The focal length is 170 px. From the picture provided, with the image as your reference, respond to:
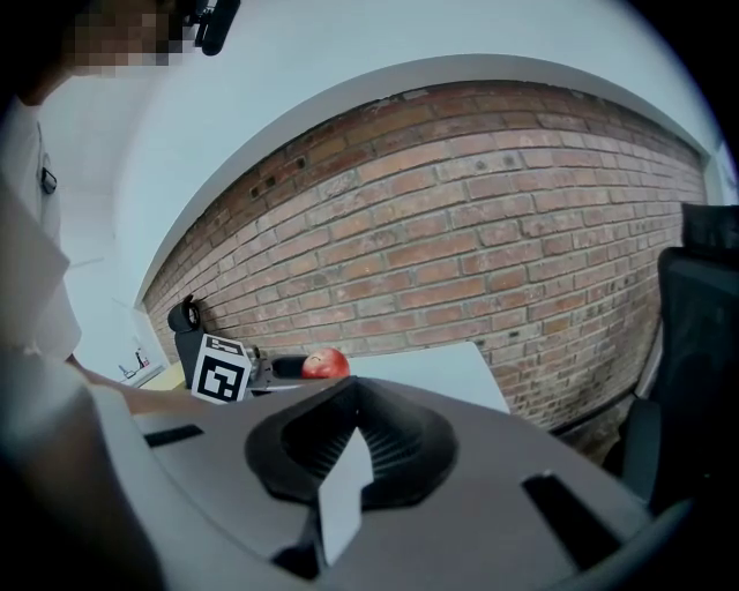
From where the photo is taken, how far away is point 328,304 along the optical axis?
0.516 meters

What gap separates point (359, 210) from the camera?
0.420m

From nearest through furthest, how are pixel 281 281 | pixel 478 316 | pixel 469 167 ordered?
pixel 469 167 < pixel 478 316 < pixel 281 281

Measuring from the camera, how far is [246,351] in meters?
0.221

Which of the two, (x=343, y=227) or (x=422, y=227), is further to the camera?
(x=343, y=227)

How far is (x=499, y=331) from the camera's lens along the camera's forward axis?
1.368 feet

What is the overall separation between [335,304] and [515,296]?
19.94 inches

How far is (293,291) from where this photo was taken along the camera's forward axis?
53.2cm

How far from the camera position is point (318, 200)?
17.05 inches

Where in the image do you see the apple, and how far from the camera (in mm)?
(325, 366), 256 mm

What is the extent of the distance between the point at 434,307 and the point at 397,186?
0.322 metres

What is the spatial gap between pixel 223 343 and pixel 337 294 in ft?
1.081

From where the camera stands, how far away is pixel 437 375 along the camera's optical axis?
371 mm

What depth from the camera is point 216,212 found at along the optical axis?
522 mm

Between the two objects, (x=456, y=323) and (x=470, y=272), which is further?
(x=456, y=323)

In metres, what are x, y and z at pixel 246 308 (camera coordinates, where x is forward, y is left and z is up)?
(0.612, 0.474, -0.054)

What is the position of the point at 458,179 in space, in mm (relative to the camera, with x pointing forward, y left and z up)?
(343, -221, 277)

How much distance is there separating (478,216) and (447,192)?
0.095 metres
